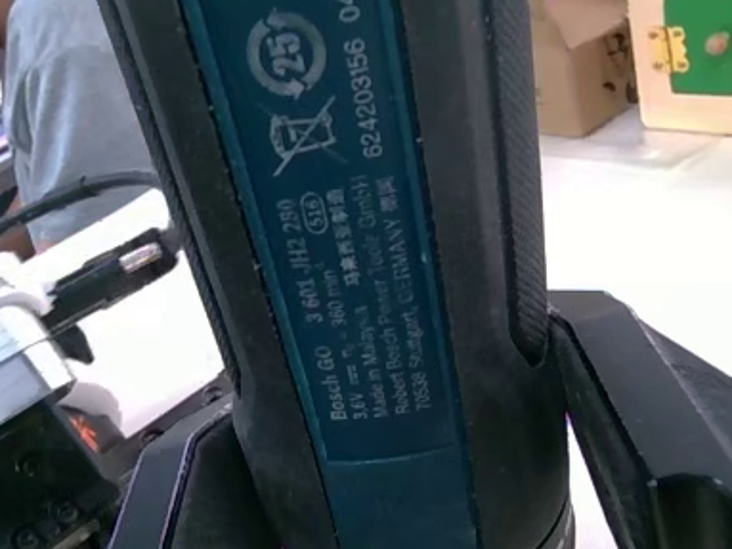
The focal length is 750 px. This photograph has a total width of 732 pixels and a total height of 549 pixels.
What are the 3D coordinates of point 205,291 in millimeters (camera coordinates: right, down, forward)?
(-14, 2, 66)

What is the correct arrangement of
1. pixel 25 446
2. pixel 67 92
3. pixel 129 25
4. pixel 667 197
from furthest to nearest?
pixel 67 92, pixel 667 197, pixel 25 446, pixel 129 25

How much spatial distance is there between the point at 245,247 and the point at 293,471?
2.4 cm

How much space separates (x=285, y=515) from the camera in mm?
77

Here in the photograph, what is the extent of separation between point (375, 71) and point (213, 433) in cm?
4.3

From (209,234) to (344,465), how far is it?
2.5cm

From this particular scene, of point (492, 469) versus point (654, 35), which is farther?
point (654, 35)

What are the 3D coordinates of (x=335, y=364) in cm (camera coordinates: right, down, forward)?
(-0.3, 0.8, 6.5)

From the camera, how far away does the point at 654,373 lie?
0.217ft

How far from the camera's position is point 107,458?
0.161 meters

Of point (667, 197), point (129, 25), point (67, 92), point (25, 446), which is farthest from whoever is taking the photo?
point (67, 92)

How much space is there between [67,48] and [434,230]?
2.944 ft

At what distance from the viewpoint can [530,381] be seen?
0.072 meters

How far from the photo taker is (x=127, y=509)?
0.070 metres

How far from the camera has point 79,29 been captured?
2.839 feet

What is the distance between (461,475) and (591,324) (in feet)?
0.066

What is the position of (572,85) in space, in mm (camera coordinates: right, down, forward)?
(122, -111, 457)

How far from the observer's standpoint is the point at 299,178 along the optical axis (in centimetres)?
5.9

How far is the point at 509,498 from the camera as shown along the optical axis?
0.074m

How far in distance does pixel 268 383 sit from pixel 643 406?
3.2 centimetres

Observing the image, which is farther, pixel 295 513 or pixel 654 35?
pixel 654 35

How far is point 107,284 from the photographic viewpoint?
154 millimetres
